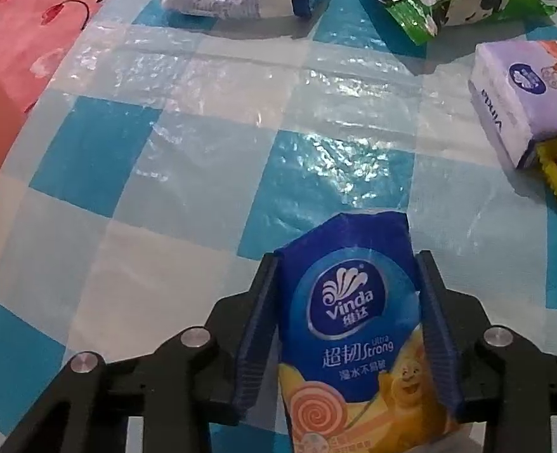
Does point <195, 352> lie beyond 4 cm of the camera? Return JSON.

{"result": true}

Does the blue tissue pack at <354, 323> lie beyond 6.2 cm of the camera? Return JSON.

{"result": true}

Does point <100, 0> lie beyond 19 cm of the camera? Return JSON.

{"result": true}

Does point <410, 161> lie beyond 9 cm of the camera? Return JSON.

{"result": true}

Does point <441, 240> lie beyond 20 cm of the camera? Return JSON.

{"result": false}

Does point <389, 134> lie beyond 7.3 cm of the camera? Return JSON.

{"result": true}

